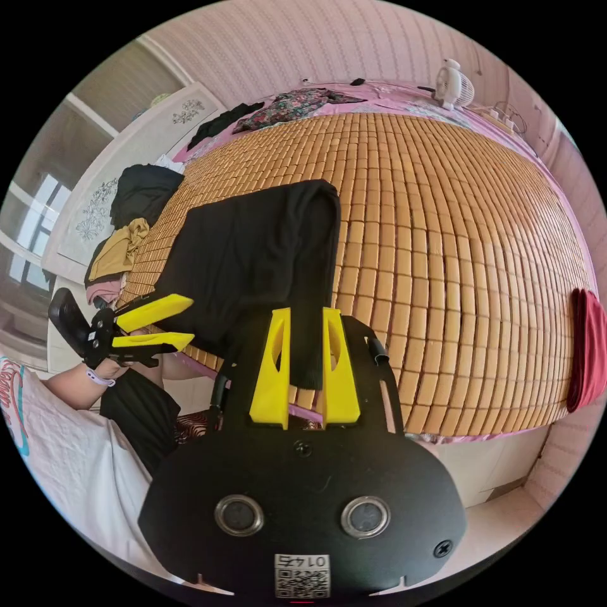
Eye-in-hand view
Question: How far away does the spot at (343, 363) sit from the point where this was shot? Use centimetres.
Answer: 7.7 centimetres

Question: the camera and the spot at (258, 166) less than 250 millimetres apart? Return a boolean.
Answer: False

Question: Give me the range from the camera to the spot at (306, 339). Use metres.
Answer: 0.211 metres

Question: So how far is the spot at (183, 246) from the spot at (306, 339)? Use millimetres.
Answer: 354 millimetres

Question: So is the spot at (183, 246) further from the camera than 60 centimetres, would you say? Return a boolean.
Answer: False

